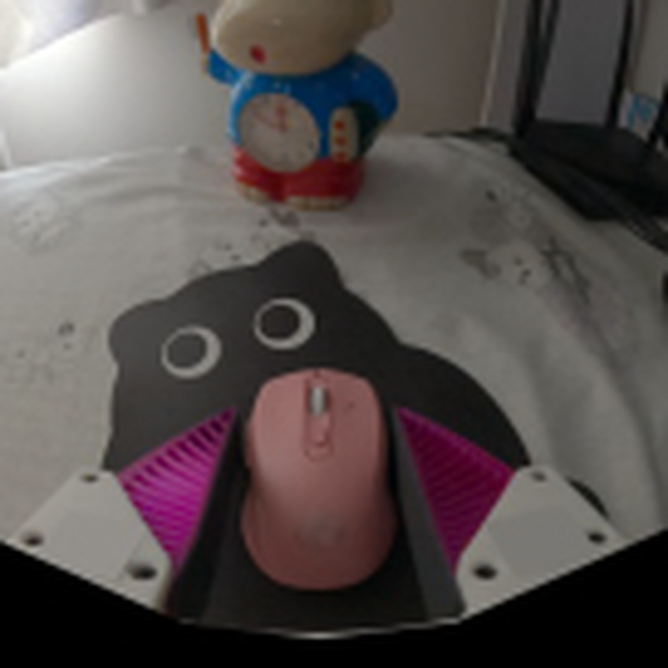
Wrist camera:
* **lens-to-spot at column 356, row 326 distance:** 26 centimetres
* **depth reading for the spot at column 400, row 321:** 26 centimetres
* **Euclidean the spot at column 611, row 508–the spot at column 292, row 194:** 32 centimetres
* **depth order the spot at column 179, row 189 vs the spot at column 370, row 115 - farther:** the spot at column 179, row 189
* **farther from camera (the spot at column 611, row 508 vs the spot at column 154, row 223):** the spot at column 154, row 223
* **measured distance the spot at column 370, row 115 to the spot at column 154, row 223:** 19 centimetres
